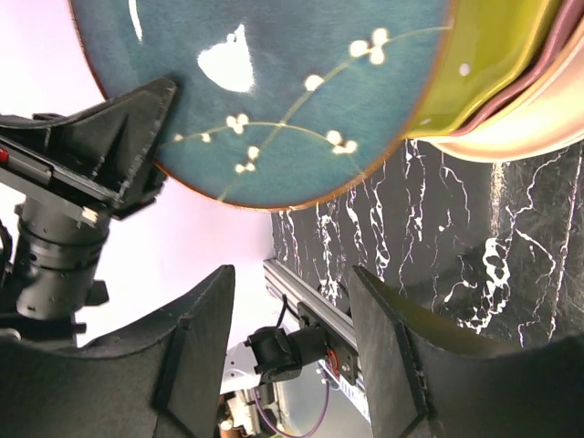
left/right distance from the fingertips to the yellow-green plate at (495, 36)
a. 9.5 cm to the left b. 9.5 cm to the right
b. 9.5 cm to the right
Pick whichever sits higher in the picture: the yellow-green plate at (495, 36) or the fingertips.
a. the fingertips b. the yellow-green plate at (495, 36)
b. the yellow-green plate at (495, 36)
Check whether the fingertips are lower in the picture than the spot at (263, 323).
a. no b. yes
a. no
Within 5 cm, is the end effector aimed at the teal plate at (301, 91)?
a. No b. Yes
b. Yes
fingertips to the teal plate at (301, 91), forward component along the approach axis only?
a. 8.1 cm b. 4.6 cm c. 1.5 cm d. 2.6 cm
a. 8.1 cm
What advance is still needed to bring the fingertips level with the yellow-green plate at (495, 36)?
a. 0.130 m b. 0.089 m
b. 0.089 m
